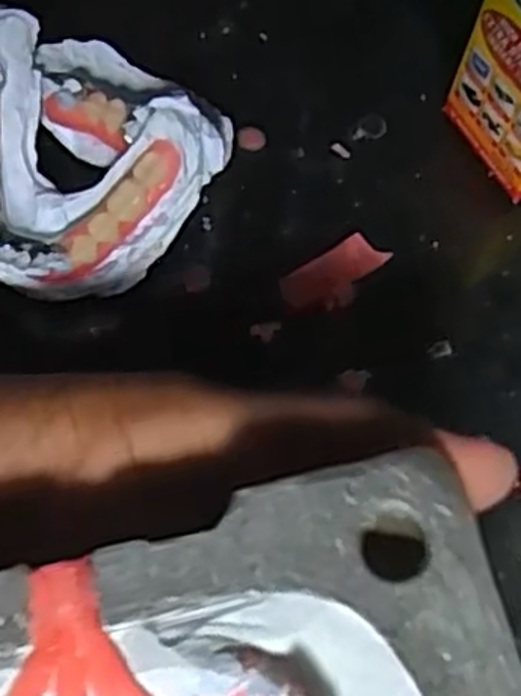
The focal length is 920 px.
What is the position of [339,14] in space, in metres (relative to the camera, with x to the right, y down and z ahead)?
(0.026, -0.112, 0.296)

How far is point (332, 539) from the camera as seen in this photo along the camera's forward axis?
0.150m

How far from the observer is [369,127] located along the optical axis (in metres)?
0.281

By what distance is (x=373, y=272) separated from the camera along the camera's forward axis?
26.6cm

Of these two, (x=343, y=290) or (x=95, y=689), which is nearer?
(x=95, y=689)

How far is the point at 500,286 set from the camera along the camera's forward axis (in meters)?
0.265

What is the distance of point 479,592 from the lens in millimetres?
150

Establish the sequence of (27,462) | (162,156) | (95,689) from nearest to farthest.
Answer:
(95,689) < (27,462) < (162,156)

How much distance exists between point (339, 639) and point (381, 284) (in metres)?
0.136

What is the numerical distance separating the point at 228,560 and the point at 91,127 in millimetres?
152

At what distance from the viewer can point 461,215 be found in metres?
0.272

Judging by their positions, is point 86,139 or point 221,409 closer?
point 221,409

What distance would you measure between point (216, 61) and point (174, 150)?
63 mm

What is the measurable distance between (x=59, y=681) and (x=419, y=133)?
0.196 metres

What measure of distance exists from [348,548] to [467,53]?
0.158m

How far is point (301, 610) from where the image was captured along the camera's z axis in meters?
0.146

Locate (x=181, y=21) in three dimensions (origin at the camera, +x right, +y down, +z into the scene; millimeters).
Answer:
(-26, -108, 295)

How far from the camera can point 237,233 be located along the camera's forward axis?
27.3 centimetres

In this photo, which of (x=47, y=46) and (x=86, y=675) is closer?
(x=86, y=675)

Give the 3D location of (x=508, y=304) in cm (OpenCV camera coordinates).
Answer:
(7.2, -1.3, 26.4)

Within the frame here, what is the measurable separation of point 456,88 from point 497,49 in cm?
3.1

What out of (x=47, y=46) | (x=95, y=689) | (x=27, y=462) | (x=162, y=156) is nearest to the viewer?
(x=95, y=689)

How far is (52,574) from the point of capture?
145 millimetres
